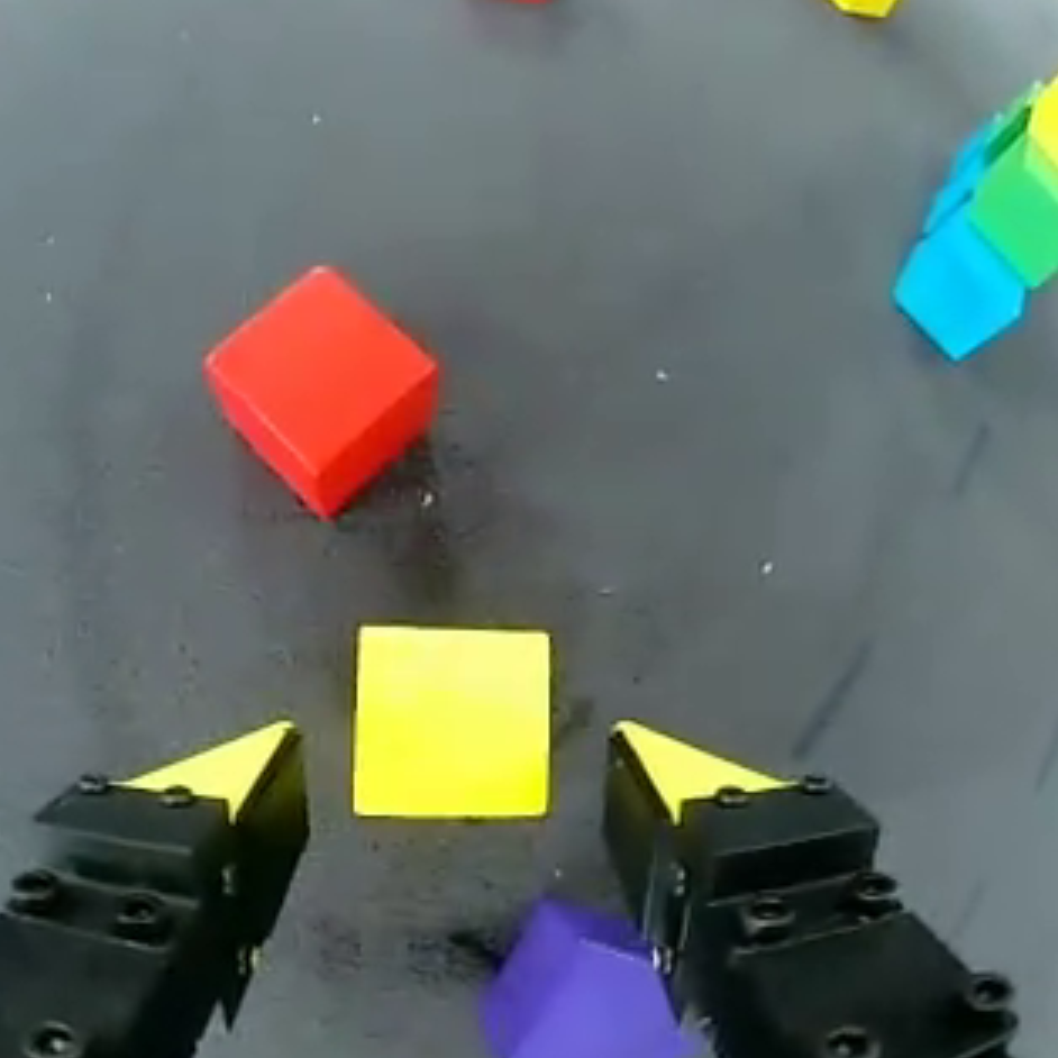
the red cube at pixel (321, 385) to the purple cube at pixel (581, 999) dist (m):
0.112
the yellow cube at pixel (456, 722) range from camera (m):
0.105
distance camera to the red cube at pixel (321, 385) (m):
0.118
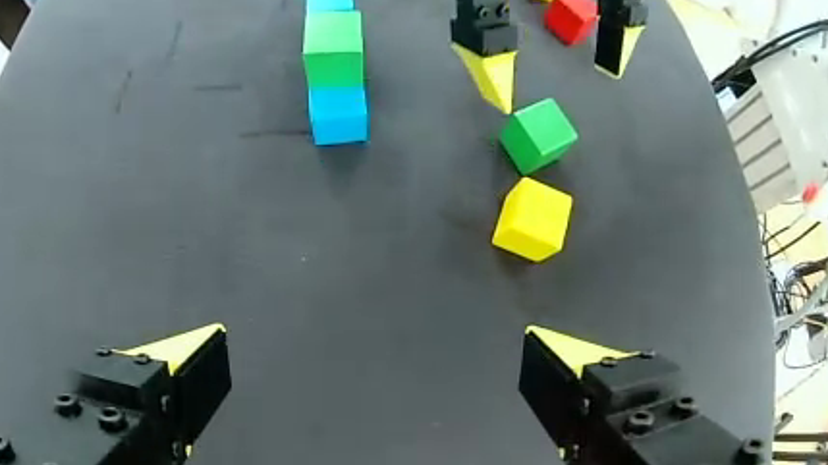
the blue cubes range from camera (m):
0.213
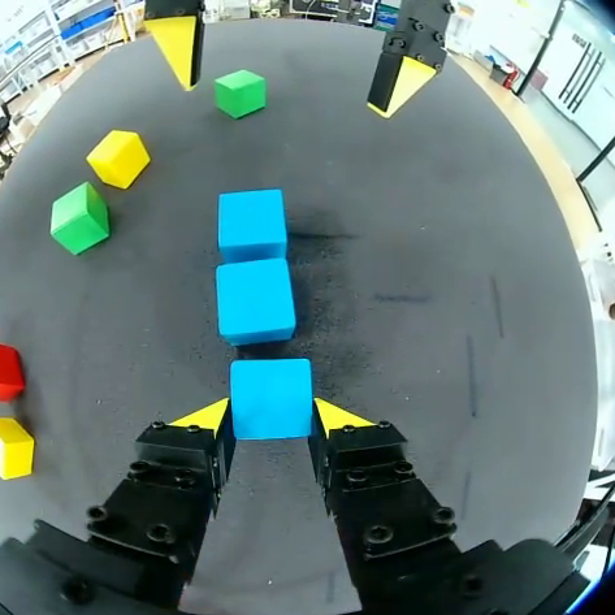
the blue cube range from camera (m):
0.095
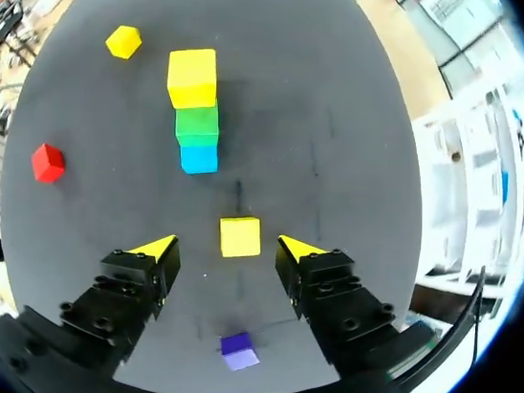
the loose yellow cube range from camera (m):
0.152
